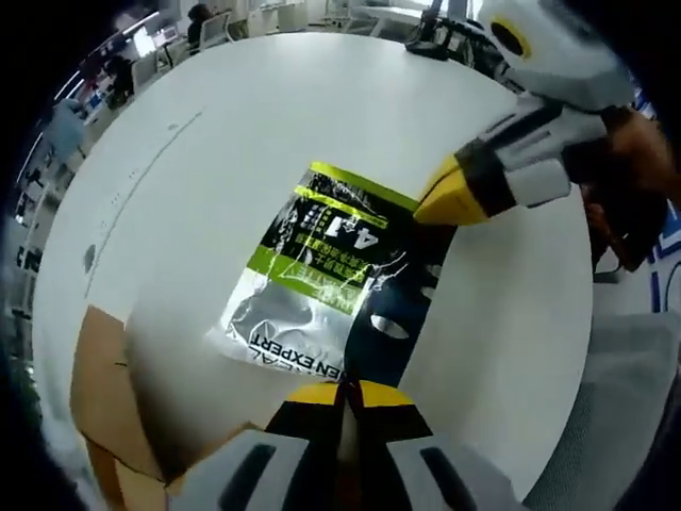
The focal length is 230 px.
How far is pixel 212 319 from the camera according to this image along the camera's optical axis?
0.130 metres

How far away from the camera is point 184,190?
0.155m

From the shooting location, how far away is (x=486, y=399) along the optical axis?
0.400ft

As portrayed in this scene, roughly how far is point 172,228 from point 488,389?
0.925 feet

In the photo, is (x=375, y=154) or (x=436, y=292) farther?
(x=375, y=154)

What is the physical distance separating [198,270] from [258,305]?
5.8 centimetres

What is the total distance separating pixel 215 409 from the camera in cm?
11.4

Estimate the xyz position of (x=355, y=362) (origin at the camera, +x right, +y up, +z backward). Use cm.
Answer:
(0.3, -5.0, -12.6)

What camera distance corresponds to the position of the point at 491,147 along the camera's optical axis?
0.285ft

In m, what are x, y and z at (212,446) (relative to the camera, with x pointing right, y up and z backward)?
(-0.102, -0.124, -0.105)

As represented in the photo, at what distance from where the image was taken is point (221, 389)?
11.8 cm

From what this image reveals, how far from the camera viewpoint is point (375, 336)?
0.427 ft

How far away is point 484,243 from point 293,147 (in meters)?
0.179

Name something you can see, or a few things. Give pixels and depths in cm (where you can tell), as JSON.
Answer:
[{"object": "white counter", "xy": [213, 138], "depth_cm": 17.3}, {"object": "box", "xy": [106, 416]}]

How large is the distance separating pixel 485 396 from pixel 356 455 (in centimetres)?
9.8

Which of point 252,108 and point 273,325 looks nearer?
point 273,325

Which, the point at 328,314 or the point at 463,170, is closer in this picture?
the point at 463,170

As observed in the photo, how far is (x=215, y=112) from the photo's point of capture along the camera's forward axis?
18.8 cm
